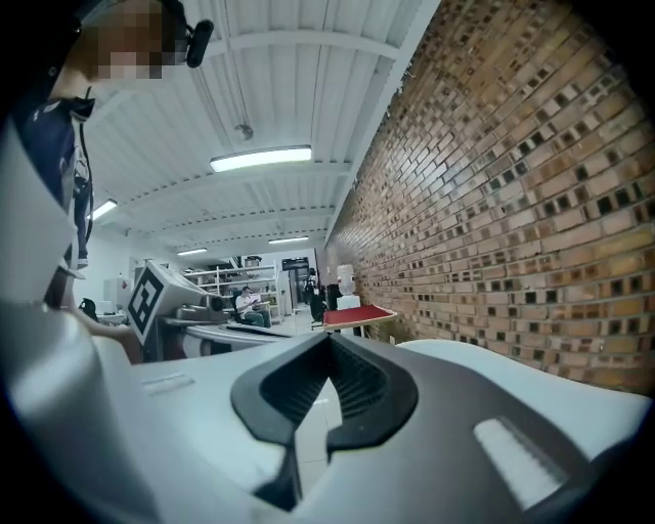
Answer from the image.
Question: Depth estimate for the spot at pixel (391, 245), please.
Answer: It's 1.35 m away.

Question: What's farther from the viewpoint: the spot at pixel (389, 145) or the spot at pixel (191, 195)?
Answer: It would be the spot at pixel (191, 195).

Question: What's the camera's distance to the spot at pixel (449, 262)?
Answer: That's 0.75 m.

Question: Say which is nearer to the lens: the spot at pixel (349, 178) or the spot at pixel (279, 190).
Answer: Looks like the spot at pixel (349, 178).

